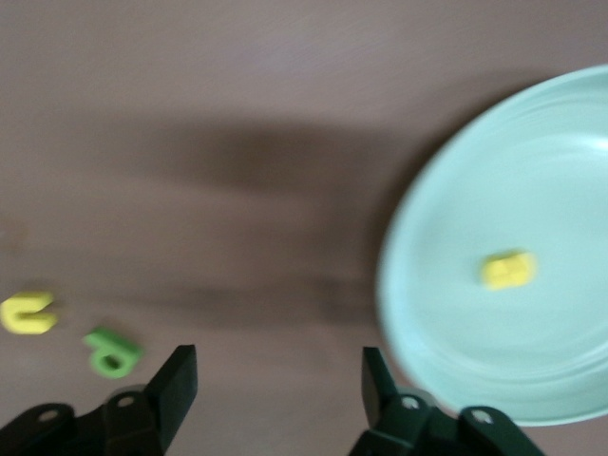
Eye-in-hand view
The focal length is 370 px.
The sideways and vertical offset from the gripper's axis to the blue plate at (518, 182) is 5 inches right and 3 inches up.
